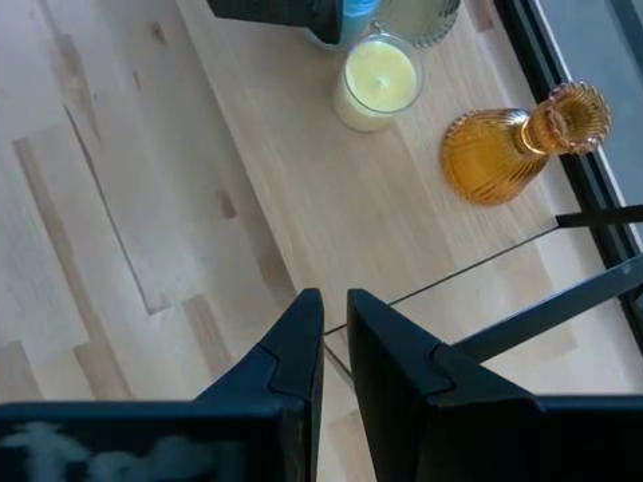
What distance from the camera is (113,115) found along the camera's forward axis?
316mm

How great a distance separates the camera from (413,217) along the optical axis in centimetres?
30.4

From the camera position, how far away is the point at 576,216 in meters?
0.307

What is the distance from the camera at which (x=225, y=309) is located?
0.322m

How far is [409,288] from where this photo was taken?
30.1cm

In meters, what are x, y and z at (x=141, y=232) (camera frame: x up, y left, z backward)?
(0.006, 0.133, -0.315)

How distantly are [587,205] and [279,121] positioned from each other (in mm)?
270

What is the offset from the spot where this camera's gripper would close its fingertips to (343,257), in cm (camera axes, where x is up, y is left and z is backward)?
(0.6, -0.9, -18.4)

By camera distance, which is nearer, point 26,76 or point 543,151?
point 543,151

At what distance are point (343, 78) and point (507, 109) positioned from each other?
0.377 feet

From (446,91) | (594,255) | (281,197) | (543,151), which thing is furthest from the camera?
(594,255)

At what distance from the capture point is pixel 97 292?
307mm

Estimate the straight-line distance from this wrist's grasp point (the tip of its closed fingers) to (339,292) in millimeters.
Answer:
183

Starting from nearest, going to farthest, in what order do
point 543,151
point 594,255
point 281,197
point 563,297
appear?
point 563,297 < point 543,151 < point 281,197 < point 594,255

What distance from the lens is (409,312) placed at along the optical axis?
34.7cm

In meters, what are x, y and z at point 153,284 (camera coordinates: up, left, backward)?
(-0.032, 0.123, -0.314)

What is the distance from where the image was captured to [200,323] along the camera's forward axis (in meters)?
0.318

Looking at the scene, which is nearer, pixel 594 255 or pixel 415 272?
pixel 415 272

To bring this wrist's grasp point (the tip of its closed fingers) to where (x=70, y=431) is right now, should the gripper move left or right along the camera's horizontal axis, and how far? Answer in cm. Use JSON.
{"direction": "left", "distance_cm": 2.5}

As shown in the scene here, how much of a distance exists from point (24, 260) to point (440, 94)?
0.320m

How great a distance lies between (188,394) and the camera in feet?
1.029

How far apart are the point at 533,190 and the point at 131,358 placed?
1.037ft

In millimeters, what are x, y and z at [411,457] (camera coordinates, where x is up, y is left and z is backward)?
(-32, -13, -66)

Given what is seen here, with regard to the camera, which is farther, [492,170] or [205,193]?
[205,193]

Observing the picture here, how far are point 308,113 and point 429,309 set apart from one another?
178 mm

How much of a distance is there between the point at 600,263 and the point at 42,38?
0.483 metres

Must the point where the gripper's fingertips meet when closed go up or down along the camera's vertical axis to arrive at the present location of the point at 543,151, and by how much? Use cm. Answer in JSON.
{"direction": "up", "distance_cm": 6.8}
